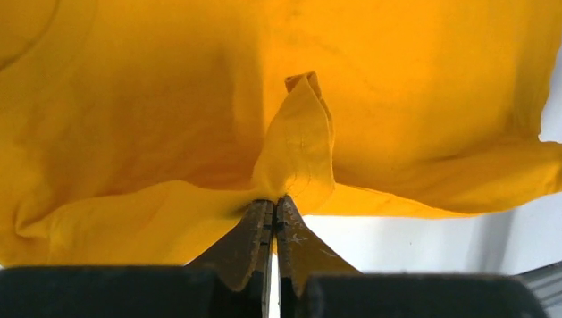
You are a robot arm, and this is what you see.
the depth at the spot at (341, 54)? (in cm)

Estimated at 33.6 cm.

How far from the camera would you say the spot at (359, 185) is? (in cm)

It's about 37.9 cm away.

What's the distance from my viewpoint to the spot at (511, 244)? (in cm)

About 56.6 cm.

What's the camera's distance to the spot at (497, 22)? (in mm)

It's about 428 mm away.

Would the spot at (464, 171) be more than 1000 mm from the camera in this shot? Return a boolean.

False

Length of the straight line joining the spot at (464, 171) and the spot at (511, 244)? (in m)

That's roughly 0.232 m.

